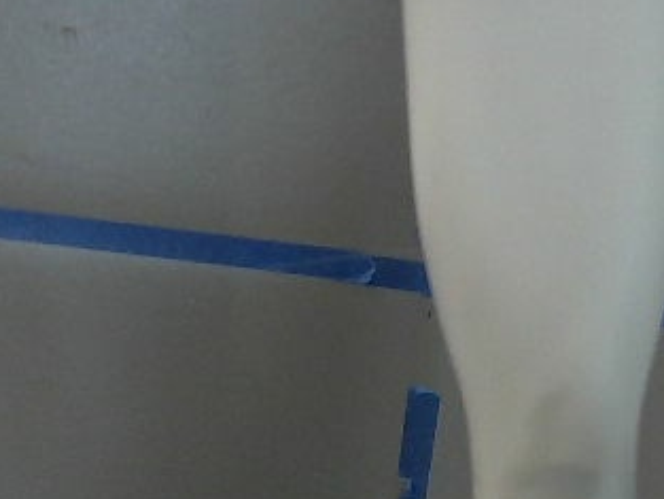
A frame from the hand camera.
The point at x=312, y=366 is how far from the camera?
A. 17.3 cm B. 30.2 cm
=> B
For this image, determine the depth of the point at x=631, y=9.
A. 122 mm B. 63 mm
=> A
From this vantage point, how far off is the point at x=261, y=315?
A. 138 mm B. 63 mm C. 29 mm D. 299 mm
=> D
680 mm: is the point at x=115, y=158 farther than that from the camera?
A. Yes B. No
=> B
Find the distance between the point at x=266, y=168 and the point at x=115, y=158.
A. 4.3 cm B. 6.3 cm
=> A
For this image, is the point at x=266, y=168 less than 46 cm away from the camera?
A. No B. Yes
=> B
